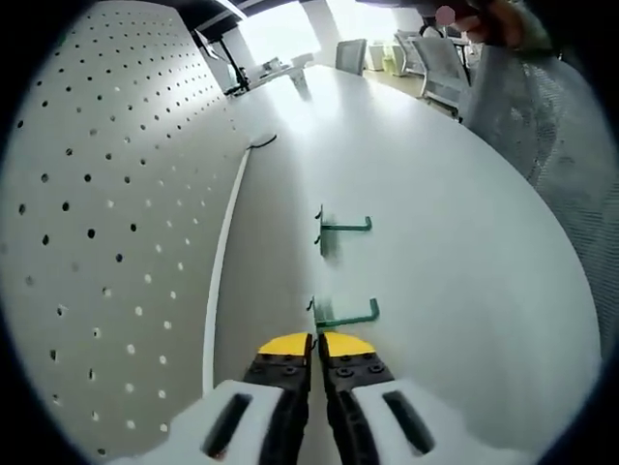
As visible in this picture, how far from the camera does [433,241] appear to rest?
0.136 meters

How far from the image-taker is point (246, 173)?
30.0cm

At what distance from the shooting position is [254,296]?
0.159m

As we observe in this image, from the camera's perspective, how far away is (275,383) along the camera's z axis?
0.062 meters

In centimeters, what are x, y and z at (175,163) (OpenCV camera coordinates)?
(-13.2, -7.1, 15.5)

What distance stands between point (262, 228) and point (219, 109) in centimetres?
23.0

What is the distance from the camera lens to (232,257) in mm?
196

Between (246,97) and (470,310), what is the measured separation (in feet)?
5.041

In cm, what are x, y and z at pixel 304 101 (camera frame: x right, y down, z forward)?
(-2.6, -37.9, 48.3)

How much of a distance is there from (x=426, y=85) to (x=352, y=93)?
1319mm

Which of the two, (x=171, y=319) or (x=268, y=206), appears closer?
(x=171, y=319)

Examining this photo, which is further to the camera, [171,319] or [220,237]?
[220,237]

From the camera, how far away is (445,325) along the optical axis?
0.326 ft

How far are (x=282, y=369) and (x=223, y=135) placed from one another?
0.317m

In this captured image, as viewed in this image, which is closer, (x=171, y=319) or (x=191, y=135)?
(x=171, y=319)

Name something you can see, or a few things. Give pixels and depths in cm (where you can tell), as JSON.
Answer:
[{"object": "upright pegboard", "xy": [106, 223]}, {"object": "white table", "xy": [464, 291], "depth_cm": 10.6}]

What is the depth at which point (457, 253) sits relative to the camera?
0.123 metres

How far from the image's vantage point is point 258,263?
180 millimetres
